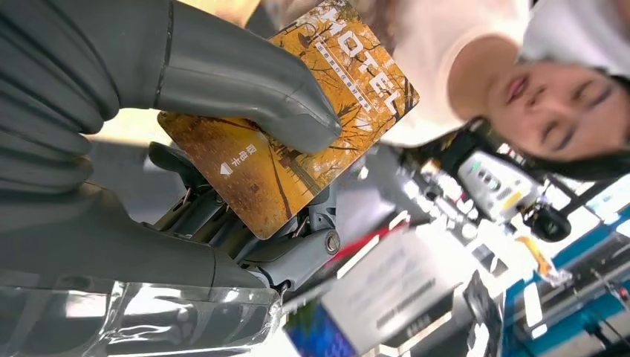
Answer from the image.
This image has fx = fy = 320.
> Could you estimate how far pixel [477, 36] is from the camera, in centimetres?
61.4
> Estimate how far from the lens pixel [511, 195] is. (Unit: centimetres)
166.2
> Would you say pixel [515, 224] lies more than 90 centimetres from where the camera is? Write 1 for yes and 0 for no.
1
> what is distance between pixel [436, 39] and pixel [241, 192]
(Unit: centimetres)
66.2
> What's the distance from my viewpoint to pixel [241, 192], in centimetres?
11.9
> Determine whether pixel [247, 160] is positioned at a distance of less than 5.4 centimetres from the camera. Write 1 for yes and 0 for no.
0
